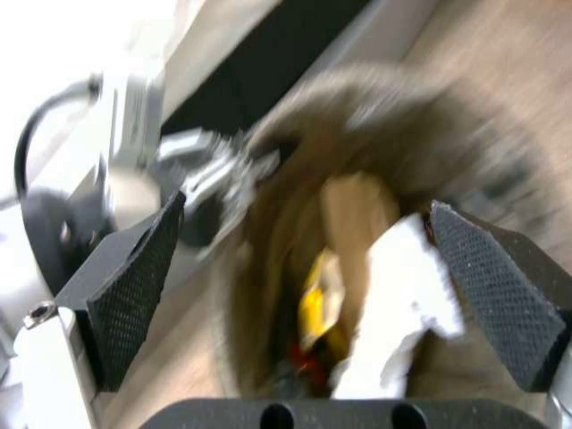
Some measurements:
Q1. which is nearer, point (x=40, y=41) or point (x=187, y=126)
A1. Point (x=40, y=41).

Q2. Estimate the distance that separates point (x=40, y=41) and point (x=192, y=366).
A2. 500 millimeters.

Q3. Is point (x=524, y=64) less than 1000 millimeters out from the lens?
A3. Yes.

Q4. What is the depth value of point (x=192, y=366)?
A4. 624 millimeters.

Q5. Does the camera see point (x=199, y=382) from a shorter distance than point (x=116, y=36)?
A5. No.

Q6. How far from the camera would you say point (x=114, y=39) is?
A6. 361 millimeters.

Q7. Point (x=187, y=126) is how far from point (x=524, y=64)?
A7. 718 millimeters.

